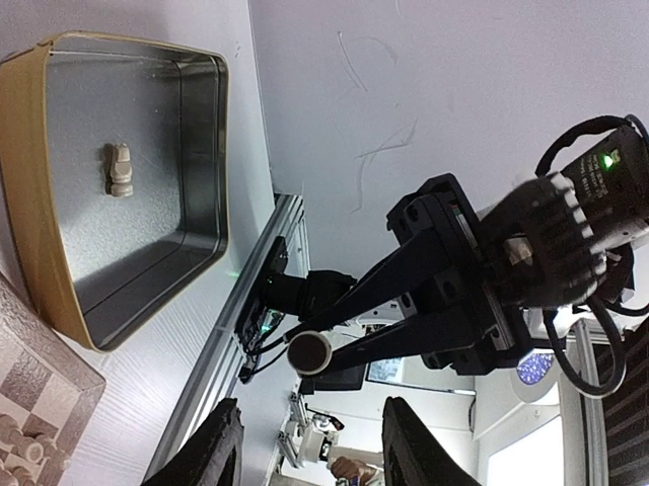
1. how far away is the surface at <91, 438> from the surface at <89, 415>
Report lengths in inches.
2 inches
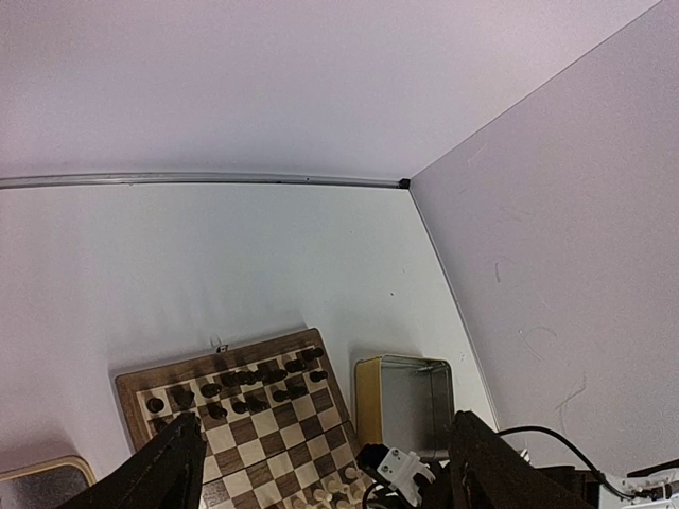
2. how far away is the surface at <386, 276> from the surface at <166, 81>
Report lengths in inches.
20 inches
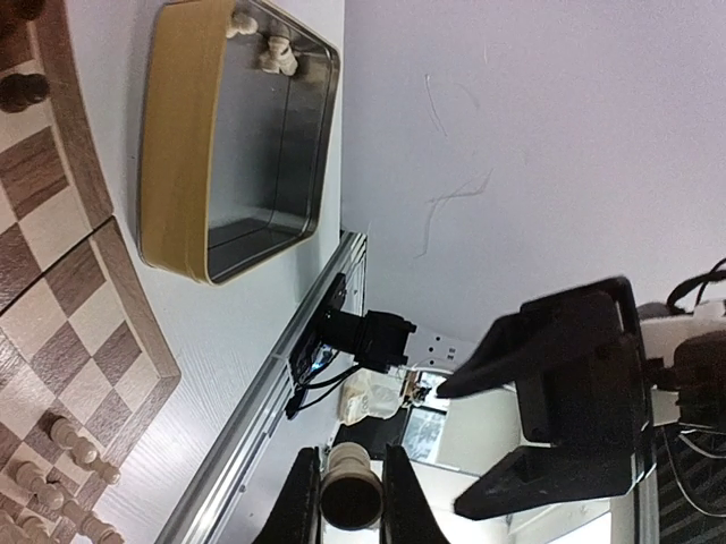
3. how far away is the surface at <44, 375> from the surface at <286, 52>
Report lengths in inches.
12 inches
